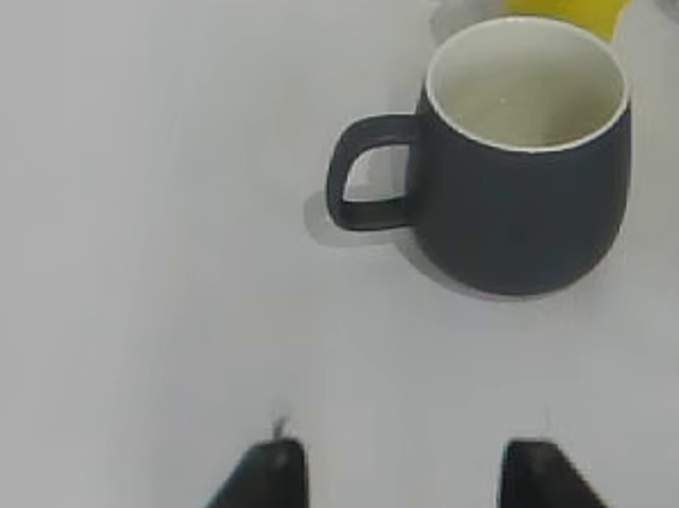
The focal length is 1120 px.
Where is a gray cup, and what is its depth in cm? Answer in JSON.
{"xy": [522, 159], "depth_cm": 38.8}
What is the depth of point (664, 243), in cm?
46.6
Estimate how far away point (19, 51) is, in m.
0.56
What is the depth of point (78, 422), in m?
0.41
